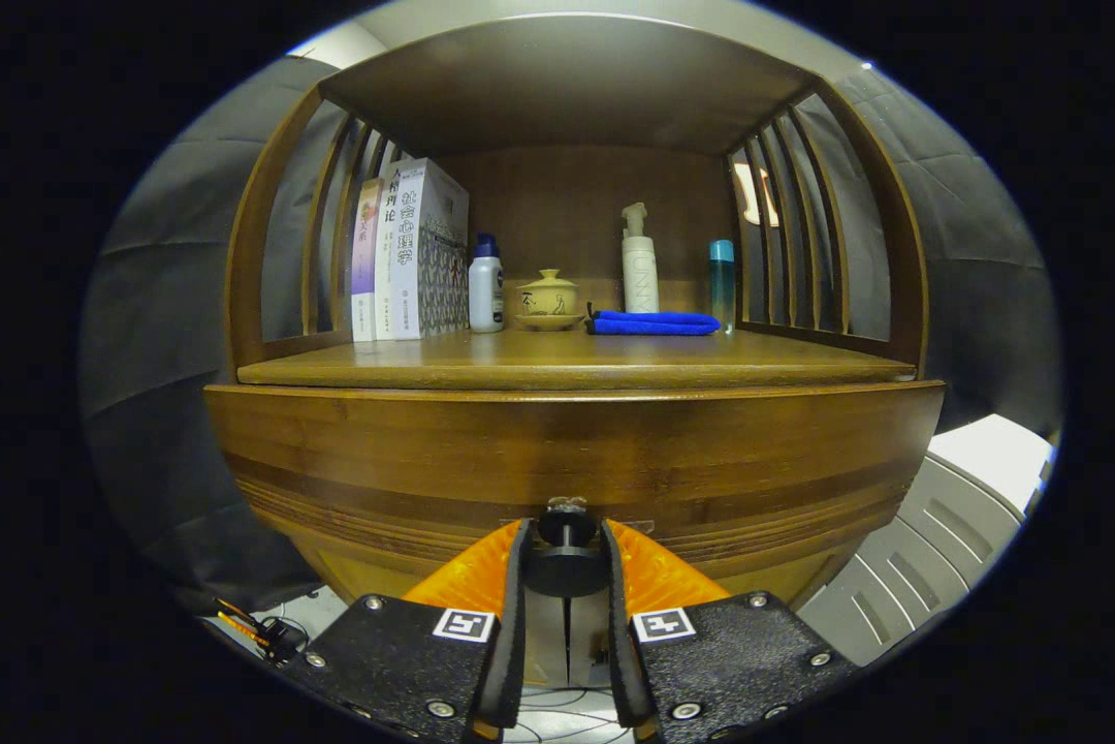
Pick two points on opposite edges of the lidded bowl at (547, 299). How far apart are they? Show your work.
True size ≈ 7.1 cm
Edges: (519, 300), (579, 300)
Apparent size = 579 − 519 = 60 px
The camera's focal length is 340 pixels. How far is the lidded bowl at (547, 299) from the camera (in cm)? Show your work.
Distance from the camera = focal length × true size ÷ apparent size = 340 × 7.1 ÷ 60 = 40.2 cm
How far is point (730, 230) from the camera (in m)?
0.453
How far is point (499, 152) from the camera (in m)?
0.428
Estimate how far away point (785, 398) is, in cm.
14.4
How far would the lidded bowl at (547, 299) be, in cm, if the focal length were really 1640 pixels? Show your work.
Distance from the camera = focal length × true size ÷ apparent size = 1640 × 7.1 ÷ 60 = 194.1 cm
